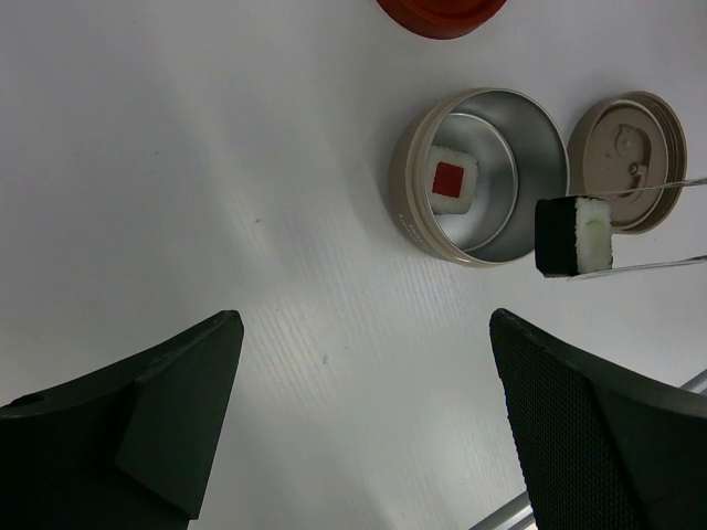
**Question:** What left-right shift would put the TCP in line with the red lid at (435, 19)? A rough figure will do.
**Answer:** Right 0.05 meters

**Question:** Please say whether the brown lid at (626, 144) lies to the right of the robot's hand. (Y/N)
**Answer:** Y

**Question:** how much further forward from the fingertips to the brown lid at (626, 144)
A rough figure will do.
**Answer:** Approximately 0.23 meters

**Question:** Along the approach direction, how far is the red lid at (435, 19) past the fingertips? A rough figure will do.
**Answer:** Approximately 0.23 meters

